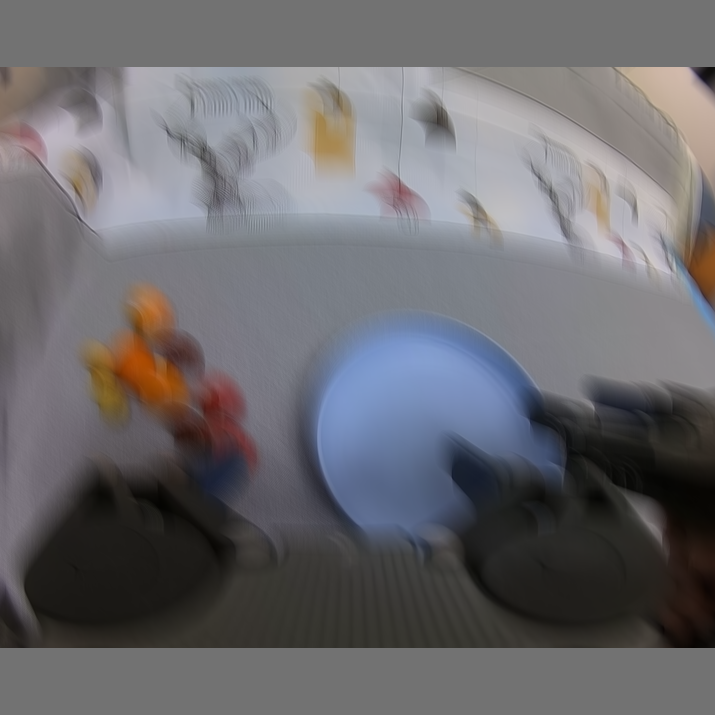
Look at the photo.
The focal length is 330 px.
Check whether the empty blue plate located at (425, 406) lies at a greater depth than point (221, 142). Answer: no
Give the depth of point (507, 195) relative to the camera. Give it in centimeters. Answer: 48.7
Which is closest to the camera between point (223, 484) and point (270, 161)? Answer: point (223, 484)
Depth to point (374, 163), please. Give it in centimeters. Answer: 42.8
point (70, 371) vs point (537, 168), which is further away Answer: point (537, 168)
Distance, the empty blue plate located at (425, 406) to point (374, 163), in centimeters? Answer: 37.4
